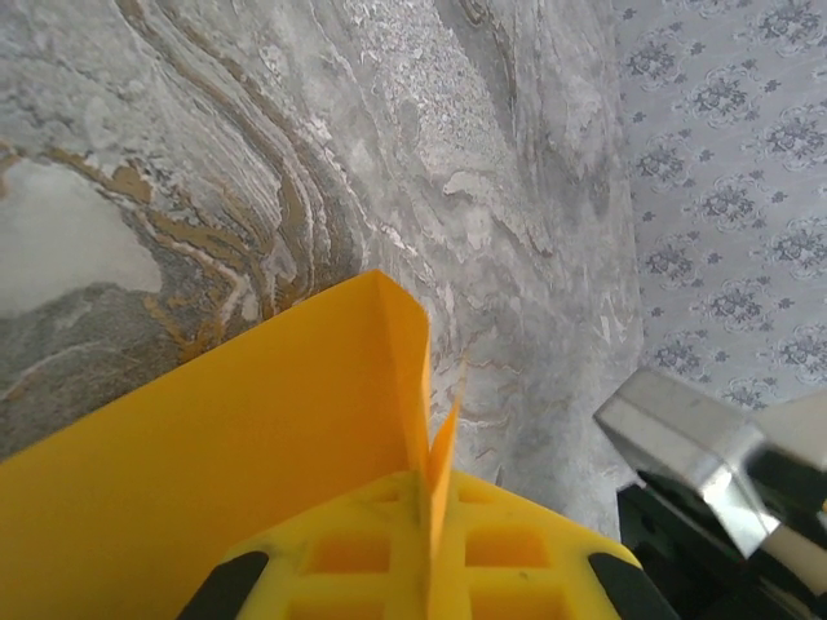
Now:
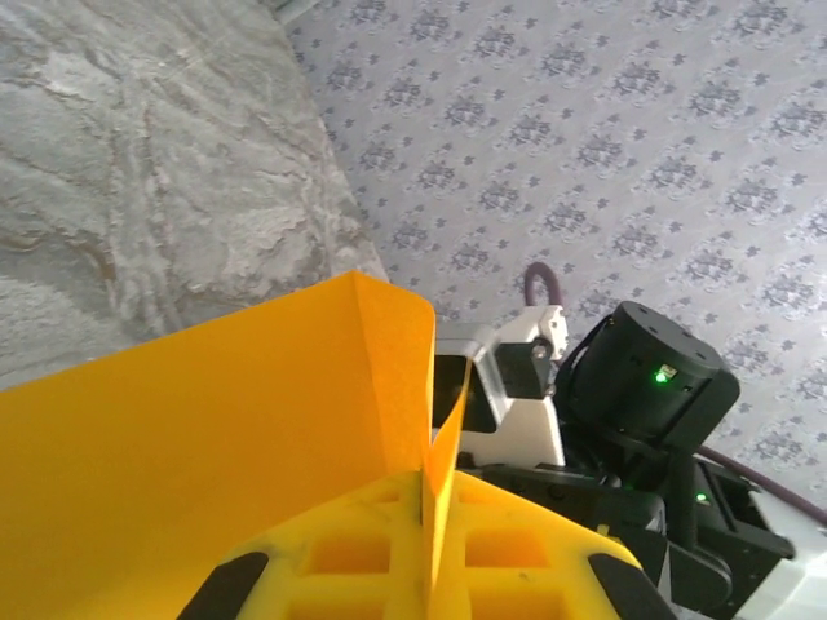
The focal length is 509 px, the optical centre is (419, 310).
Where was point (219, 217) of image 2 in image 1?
[564, 70]
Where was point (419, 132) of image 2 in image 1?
[717, 39]
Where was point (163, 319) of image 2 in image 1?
[536, 168]
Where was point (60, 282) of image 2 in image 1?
[489, 80]
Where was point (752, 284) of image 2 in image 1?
out of view
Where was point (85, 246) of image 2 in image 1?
[502, 46]
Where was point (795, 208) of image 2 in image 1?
out of view
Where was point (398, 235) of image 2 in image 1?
[648, 159]
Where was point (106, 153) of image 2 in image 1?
out of view
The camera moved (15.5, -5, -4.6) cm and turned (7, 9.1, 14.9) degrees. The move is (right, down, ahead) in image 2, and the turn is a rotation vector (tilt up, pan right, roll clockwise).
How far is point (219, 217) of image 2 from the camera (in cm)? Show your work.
Same point in image 1: (564, 70)
Lens distortion: small
With the camera's turn undone = (564, 70) rotated by (-7, -9.1, -14.9) degrees = (422, 129)
Shift in x = 422 - 219 = 203 px
Pixels from centre = 422 - 419 = 3 px
Depth = (focal length * move right - pixels from centre * move ahead) / shift = (509 * 15.5 - 3 * (-4.6)) / 203 = (7889.5 - (-13.8)) / 203 = 7903.3 / 203 = 38.9 cm
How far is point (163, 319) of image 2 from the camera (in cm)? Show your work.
Same point in image 1: (536, 168)
Lens distortion: small
With the camera's turn undone = (536, 168) rotated by (-7, -9.1, -14.9) degrees = (421, 221)
Shift in x = 421 - 163 = 258 px
Pixels from centre = 421 - 419 = 2 px
Depth = (focal length * move right - pixels from centre * move ahead) / shift = (509 * 15.5 - 2 * (-4.6)) / 258 = (7889.5 - (-9.2)) / 258 = 7898.7 / 258 = 30.6 cm
